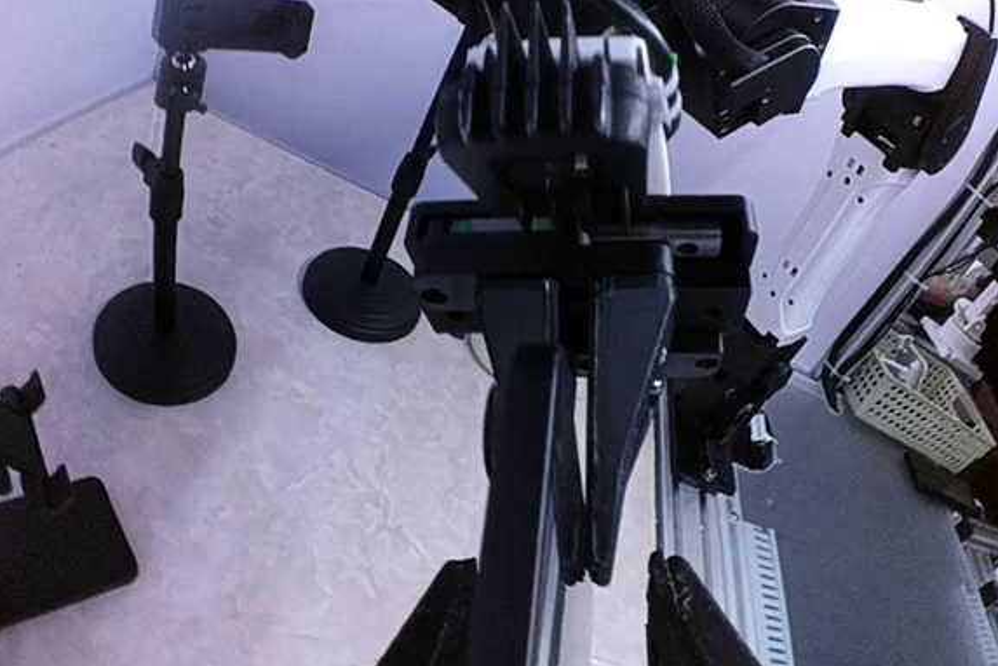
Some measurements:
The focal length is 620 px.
The depth at the stand at 166,346 is 37.3 centimetres.
Relative to the end effector, the stand at 166,346 falls on the left.
